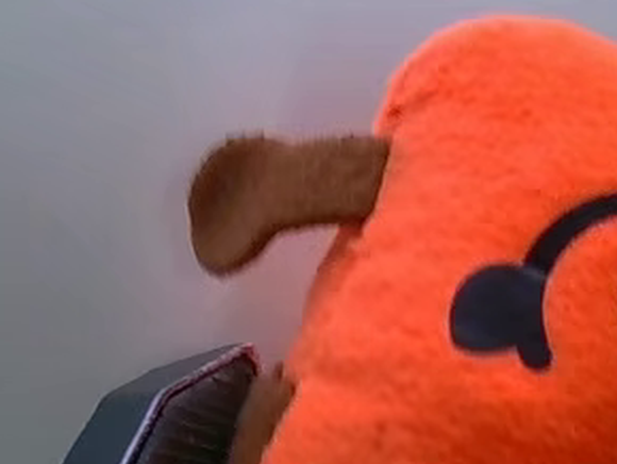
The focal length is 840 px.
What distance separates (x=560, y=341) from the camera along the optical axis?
0.078 metres

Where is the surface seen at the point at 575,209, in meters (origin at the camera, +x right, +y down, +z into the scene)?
(0.028, -0.002, 0.087)

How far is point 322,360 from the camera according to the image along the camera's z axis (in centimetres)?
8.3

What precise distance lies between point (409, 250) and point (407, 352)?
13 millimetres

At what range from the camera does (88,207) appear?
11.5cm

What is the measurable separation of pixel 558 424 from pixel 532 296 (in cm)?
1.3

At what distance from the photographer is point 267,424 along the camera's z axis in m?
0.083

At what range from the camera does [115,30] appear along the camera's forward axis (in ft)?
0.429

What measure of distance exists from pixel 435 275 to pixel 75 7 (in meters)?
0.076

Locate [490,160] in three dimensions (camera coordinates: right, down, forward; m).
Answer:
(0.020, -0.008, 0.092)

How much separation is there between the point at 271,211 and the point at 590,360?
4.5 centimetres

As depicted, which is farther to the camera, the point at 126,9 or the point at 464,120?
the point at 126,9

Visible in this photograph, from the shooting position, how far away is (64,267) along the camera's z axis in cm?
11.0

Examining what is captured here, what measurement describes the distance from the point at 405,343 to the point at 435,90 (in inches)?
1.38

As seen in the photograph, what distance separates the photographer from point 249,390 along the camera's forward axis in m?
0.099

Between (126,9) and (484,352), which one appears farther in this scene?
(126,9)

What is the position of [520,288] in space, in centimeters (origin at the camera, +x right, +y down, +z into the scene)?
(2.1, 0.6, 8.2)

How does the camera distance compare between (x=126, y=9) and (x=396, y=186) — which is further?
(x=126, y=9)

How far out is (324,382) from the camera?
81 millimetres

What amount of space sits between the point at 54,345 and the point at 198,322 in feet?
0.057

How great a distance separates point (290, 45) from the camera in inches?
5.52
